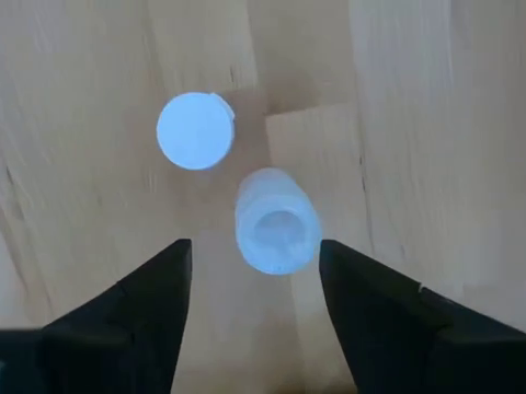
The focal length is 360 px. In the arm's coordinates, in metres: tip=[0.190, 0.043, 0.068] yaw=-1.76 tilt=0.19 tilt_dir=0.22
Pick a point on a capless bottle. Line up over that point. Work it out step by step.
Capless bottle: at (277, 234)
Going straight down, the gripper lands at: (258, 235)
Gap right in the image ≈ 0.008 m
Gap up in the image ≈ 0.001 m
Image right, in the arm's axes = (cos(yaw), sin(yaw)) = (cos(-1.76), sin(-1.76)) = (-0.188, -0.982)
Image up, in the arm's axes = (-sin(yaw), cos(yaw)) = (0.982, -0.188)
Move = gap right × image right + gap up × image up = 0.008 × (-0.188, -0.982) + 0.001 × (0.982, -0.188) = (-0.001, -0.008) m
Goal = tip + move = (0.190, 0.043) + (-0.001, -0.008) = (0.189, 0.035) m
Distance to move = √((-0.001)² + (-0.008)²) = 0.008 m
Lined up already (within 0.02 m)? 0.008 < 0.02, so yes
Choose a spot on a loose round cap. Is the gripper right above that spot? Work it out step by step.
Loose round cap: at (194, 130)
Going straight down, the gripper lands at: (258, 235)
Gap right in the image ≈ -0.021 m
Gap up in the image ≈ 0.038 m
Image right, in the arm's axes = (cos(yaw), sin(yaw)) = (cos(-1.76), sin(-1.76)) = (-0.188, -0.982)
Image up, in the arm's axes = (-sin(yaw), cos(yaw)) = (0.982, -0.188)
Move = gap right × image right + gap up × image up = -0.021 × (-0.188, -0.982) + 0.038 × (0.982, -0.188) = (0.041, 0.013) m
Goal = tip + move = (0.190, 0.043) + (0.041, 0.013) = (0.231, 0.056) m
Distance to move = √(0.041² + 0.013²) = 0.043 m
Lined up (within 0.02 m)? 0.043 ≥ 0.02, so no
